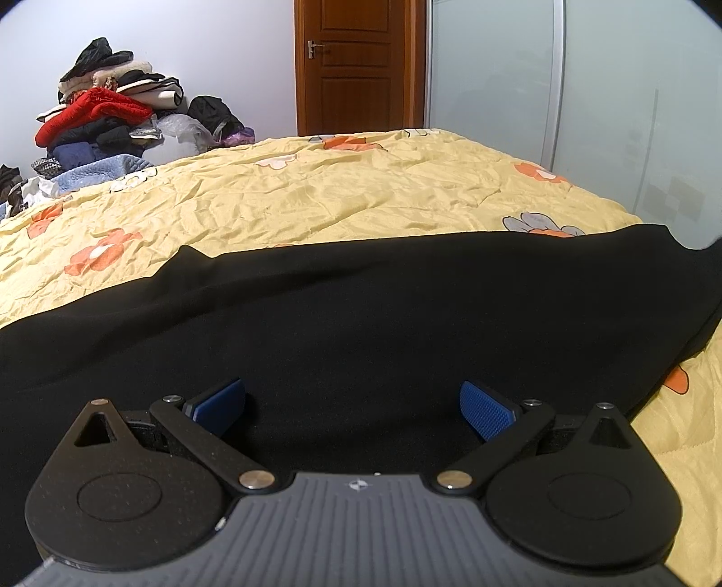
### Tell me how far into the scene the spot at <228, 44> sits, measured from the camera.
163.7cm

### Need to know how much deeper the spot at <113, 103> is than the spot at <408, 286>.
94.0cm

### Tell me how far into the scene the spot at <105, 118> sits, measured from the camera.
112.3cm

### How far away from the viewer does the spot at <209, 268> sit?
21.5cm

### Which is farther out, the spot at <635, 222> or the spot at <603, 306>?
the spot at <635, 222>

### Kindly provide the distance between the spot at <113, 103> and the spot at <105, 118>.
9.7cm

